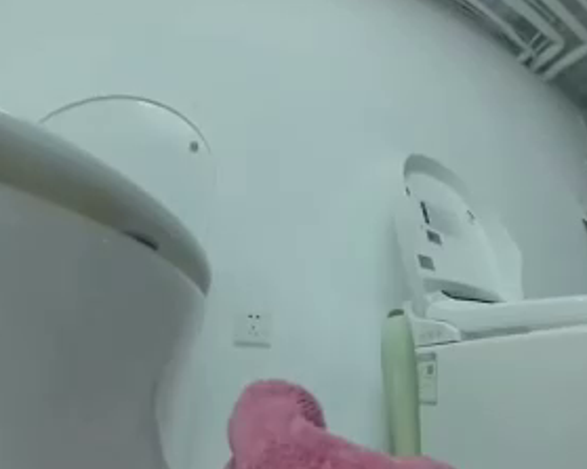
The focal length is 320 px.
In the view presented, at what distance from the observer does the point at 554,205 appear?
1.419 metres

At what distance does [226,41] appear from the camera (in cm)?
107.6

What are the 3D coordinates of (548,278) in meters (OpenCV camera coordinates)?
(1.092, 0.129, 1.167)

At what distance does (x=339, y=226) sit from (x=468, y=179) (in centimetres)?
65.2

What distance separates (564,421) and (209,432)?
2.149ft

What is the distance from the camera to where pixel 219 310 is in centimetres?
69.7

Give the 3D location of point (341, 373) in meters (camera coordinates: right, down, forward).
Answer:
(0.122, 0.334, 0.718)

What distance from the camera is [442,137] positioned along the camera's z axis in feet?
4.045

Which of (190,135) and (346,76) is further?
(346,76)

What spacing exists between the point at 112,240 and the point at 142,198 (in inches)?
0.76

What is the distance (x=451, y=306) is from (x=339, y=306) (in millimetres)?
288

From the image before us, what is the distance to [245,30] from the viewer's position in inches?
44.53

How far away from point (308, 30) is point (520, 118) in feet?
4.131

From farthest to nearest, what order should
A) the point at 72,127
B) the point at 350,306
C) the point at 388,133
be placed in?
1. the point at 388,133
2. the point at 350,306
3. the point at 72,127

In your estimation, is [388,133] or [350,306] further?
[388,133]

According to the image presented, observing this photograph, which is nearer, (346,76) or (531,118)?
(346,76)

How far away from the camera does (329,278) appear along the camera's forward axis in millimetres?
812

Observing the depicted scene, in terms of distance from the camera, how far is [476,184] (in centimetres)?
119.6

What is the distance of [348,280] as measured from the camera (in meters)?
0.826

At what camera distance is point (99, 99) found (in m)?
0.562

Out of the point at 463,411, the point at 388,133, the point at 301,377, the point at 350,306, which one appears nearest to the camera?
the point at 463,411

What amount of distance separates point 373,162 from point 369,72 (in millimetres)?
466

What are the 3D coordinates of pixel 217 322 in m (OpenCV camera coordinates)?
(-0.172, 0.195, 0.683)
